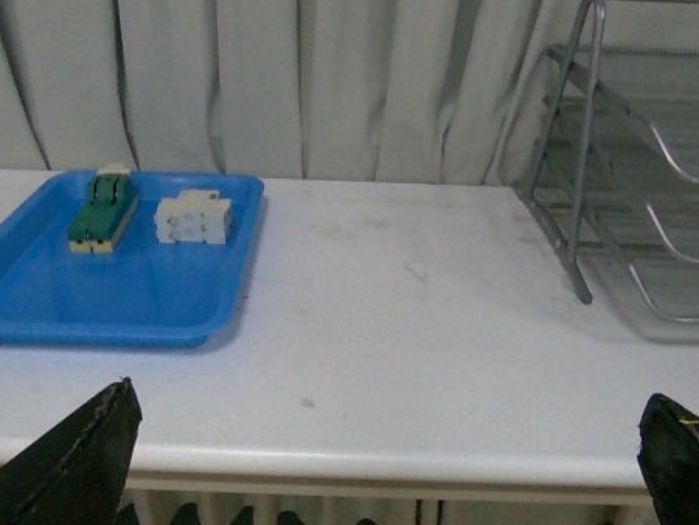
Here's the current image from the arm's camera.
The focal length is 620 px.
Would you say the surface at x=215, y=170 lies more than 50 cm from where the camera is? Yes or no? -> Yes
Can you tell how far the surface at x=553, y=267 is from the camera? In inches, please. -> Approx. 26.1 in
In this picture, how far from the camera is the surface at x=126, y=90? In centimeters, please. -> Approx. 75.8 cm
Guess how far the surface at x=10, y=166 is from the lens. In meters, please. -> Approx. 0.815 m
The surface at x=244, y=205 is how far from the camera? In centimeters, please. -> Approx. 73.1 cm
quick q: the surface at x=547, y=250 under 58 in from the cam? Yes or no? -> Yes
